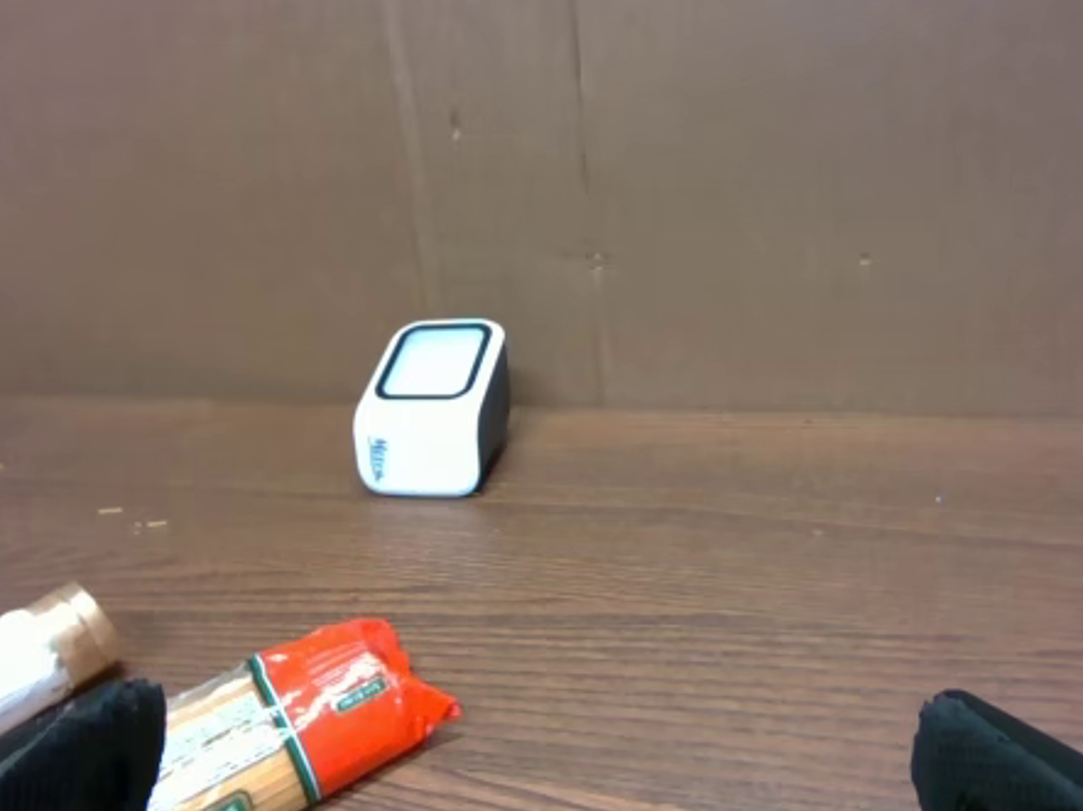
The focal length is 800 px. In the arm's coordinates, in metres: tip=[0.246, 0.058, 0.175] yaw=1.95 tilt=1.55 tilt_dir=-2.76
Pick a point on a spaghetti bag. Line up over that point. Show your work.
Spaghetti bag: at (305, 719)
Spot straight below the gripper: below the picture
Gap right in the picture ≈ -0.110 m
Gap up in the picture ≈ 0.167 m
Picture right, in the arm's axes = (cos(yaw), sin(yaw)) = (cos(1.95), sin(1.95)) = (-0.370, 0.929)
Picture up, in the arm's axes = (-sin(yaw), cos(yaw)) = (-0.929, -0.370)
Move = gap right · picture right + gap up · picture up = -0.110 · (-0.370, 0.929) + 0.167 · (-0.929, -0.370) = (-0.114, -0.164) m
Goal = tip + move = (0.246, 0.058) + (-0.114, -0.164) = (0.132, -0.106) m
Length of the move = √((-0.114)² + (-0.164)²) = 0.200 m
Lined up before the move (within 0.02 m)? 0.200 ≥ 0.02, so no
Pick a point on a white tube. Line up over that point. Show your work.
White tube: at (11, 672)
Spot straight below the gripper: below the picture
Gap right in the picture ≈ -0.260 m
Gap up in the picture ≈ 0.207 m
Picture right, in the arm's axes = (cos(yaw), sin(yaw)) = (cos(1.95), sin(1.95)) = (-0.370, 0.929)
Picture up, in the arm's axes = (-sin(yaw), cos(yaw)) = (-0.929, -0.370)
Move = gap right · picture right + gap up · picture up = -0.260 · (-0.370, 0.929) + 0.207 · (-0.929, -0.370) = (-0.096, -0.318) m
Goal = tip + move = (0.246, 0.058) + (-0.096, -0.318) = (0.150, -0.260) m
Length of the move = √((-0.096)² + (-0.318)²) = 0.332 m
Lined up before the move (within 0.02 m)? 0.332 ≥ 0.02, so no
